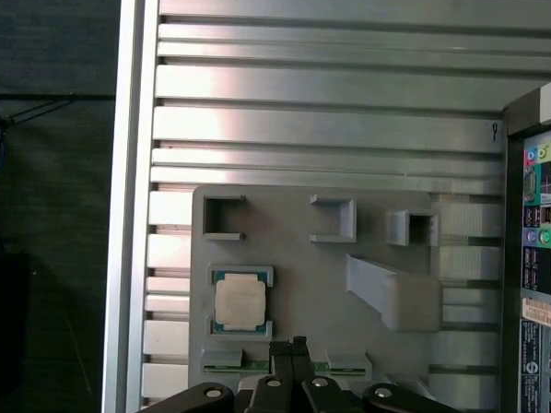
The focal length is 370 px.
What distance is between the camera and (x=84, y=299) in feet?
3.832

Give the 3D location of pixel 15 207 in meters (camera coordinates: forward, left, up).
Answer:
(1.185, 0.867, -0.005)

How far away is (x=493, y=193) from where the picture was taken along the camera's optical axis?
345 mm

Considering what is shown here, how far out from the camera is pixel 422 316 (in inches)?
7.57

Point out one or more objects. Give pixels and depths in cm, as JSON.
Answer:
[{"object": "cpu", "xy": [240, 299], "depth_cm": 31.4}, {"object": "green memory stick", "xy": [251, 364], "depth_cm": 32.1}]

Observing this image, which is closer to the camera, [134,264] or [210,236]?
[210,236]

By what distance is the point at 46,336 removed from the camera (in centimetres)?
115.8

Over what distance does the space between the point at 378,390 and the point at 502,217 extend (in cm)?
30.0

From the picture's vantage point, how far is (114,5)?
1.224 metres

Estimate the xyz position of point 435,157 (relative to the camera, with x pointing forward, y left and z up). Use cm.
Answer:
(34.6, -15.0, 4.6)

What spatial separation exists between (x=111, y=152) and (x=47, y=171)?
0.733 ft

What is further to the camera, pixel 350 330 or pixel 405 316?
pixel 350 330

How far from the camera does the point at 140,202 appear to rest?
1.110 ft

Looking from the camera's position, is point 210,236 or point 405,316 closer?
point 405,316

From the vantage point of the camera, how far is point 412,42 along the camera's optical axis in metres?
0.349

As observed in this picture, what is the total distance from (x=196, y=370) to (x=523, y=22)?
444mm

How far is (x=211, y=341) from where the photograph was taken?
0.325 m

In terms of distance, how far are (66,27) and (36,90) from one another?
0.239m
